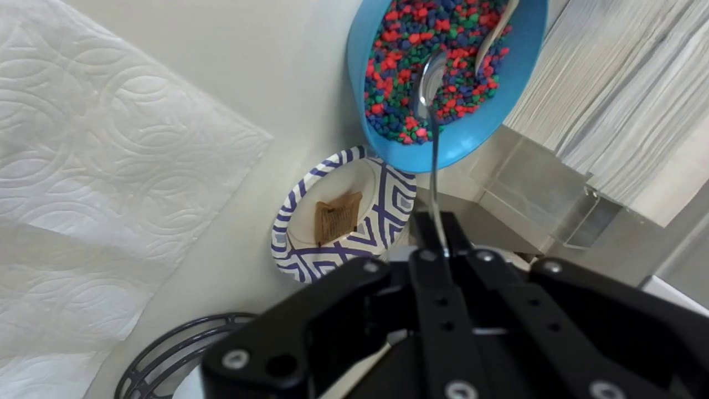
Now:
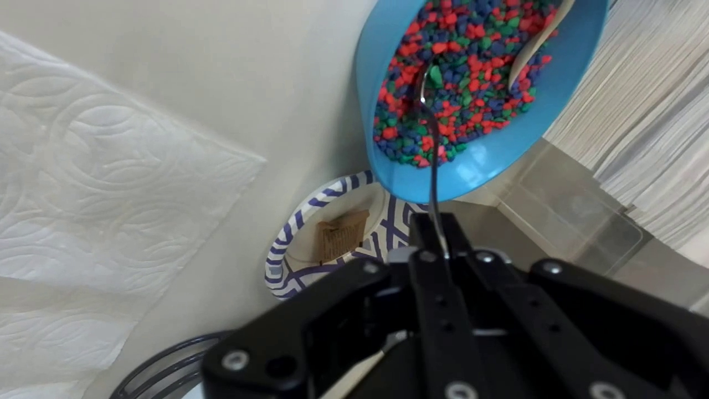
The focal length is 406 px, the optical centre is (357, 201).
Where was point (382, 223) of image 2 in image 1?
[374, 207]
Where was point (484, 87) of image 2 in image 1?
[453, 73]
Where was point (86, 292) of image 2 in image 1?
[113, 255]
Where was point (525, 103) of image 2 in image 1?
[491, 89]
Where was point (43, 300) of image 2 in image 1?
[76, 258]
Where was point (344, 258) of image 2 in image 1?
[341, 242]
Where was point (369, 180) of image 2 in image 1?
[361, 154]
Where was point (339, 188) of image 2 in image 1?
[336, 160]
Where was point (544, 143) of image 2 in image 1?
[515, 135]
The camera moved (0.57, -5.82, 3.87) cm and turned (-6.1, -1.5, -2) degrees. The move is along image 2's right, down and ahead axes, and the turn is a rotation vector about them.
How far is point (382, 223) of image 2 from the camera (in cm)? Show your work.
In image 1: (374, 207)
Lens distortion: small
Without the rotation = (374, 207) rotated by (6.1, 1.5, 2) degrees = (385, 164)
Shift in y = 164 - 223 = -59 px
Pixels from centre = 164 - 201 = -37 px
Depth = (focal length * move down - pixels from centre * move ahead) / shift = (406 * (-5.82) - (-37) * 3.87) / (-59) = (-2362.92 - (-143.19)) / (-59) = -2219.73 / (-59) = 37.6 cm
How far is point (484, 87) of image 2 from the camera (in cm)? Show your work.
In image 1: (453, 73)
Lens distortion: small
Without the rotation = (453, 73) rotated by (6.1, 1.5, 2) degrees = (474, 26)
Shift in y = 26 - 87 = -61 px
Pixels from centre = 26 - 201 = -175 px
Depth = (focal length * move down - pixels from centre * move ahead) / shift = (406 * (-5.82) - (-175) * 3.87) / (-61) = (-2362.92 - (-677.25)) / (-61) = -1685.67 / (-61) = 27.6 cm
